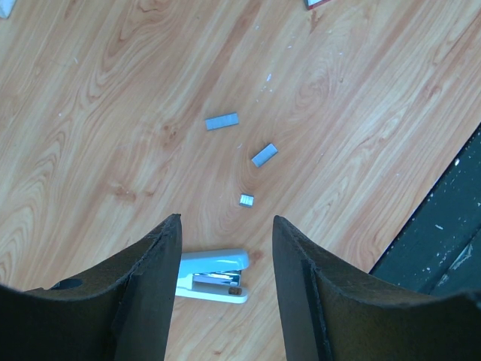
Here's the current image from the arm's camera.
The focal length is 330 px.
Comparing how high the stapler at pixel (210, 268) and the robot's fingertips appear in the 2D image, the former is lower.
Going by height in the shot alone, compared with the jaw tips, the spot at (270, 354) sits lower.
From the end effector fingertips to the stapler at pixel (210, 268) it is 21.4 centimetres.
